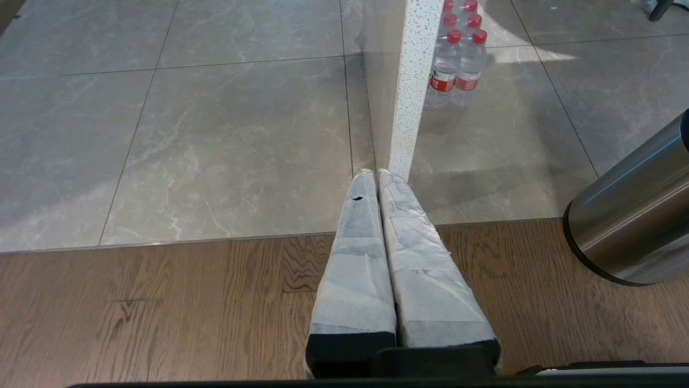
Give me the difference in range between the surface at (28, 130) and the surface at (82, 345), the first being farther. [centimetres] Answer: Looks like 29.5 cm.
Estimate the distance that separates the surface at (569, 25) and the surface at (457, 76). [centimetres] Answer: I'd say 57.6 cm.
If I drew a straight line from the surface at (654, 249) to the surface at (82, 345), how long would it be, in centimetres? Answer: They're about 110.8 cm apart.
By how much does the camera's distance to the surface at (569, 25) exceed its distance to the surface at (457, 76), in centimetres? Answer: It's 24.2 cm deeper.
Can you tell if the surface at (654, 249) is closer to the camera than the surface at (223, 214)? Return a boolean. Answer: True
